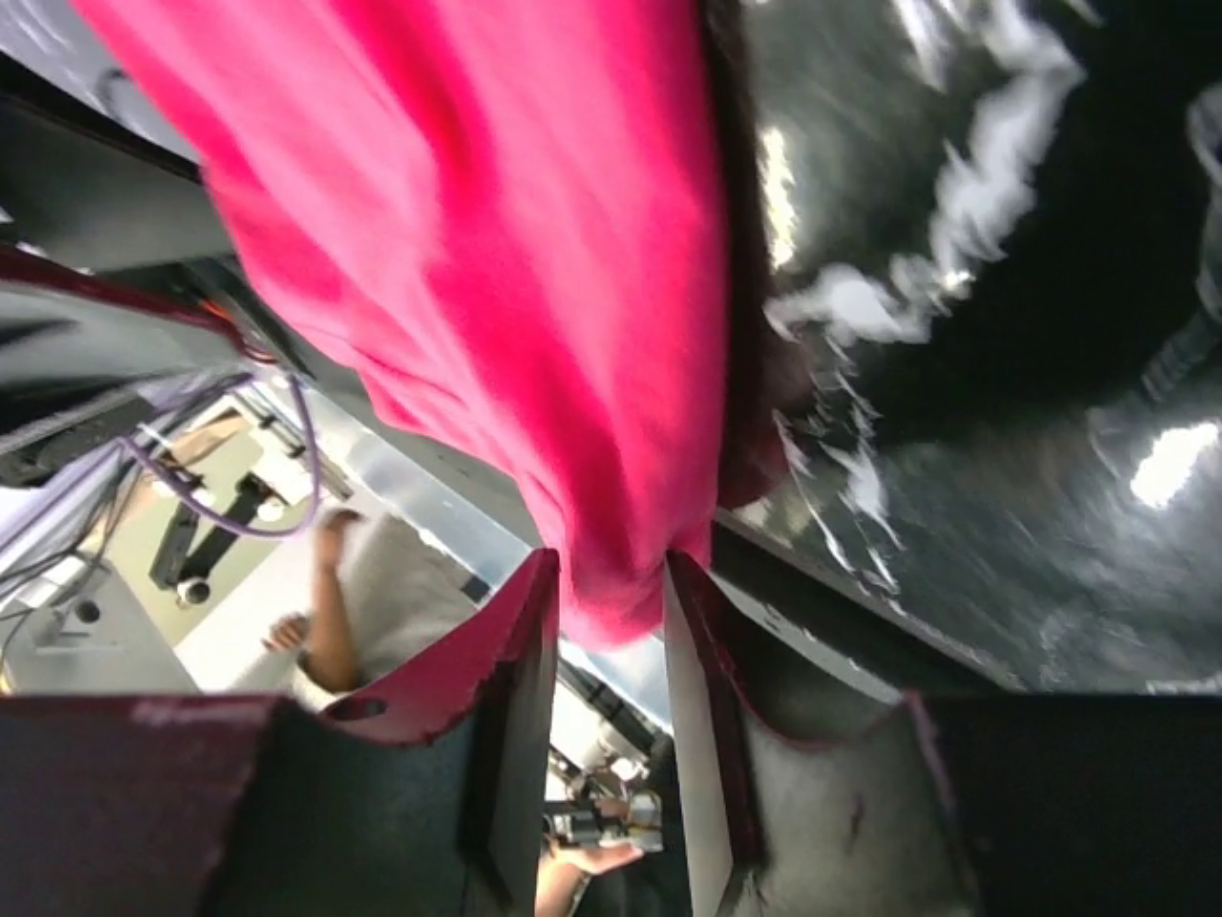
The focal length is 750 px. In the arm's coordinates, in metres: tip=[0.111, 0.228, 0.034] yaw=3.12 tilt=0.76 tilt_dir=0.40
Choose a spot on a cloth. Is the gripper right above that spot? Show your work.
Cloth: pixel (468, 191)
Spot straight below the gripper: (609, 564)
Gap right in the image: about -0.039 m
Gap up in the image: about 0.062 m
Image right, in the arm's axes = (cos(yaw), sin(yaw)) = (cos(3.12), sin(3.12)) = (-1.000, 0.022)
Image up, in the arm's axes = (-sin(yaw), cos(yaw)) = (-0.022, -1.000)
Move = gap right * image right + gap up * image up = -0.039 * (-1.000, 0.022) + 0.062 * (-0.022, -1.000) = (0.038, -0.063) m
New position = tip + move = (0.111, 0.228) + (0.038, -0.063) = (0.149, 0.165) m
Distance to move = sqrt(0.038^2 + (-0.063)^2) = 0.074 m
Lined up (within 0.02 m)? 0.074 >= 0.02, so no
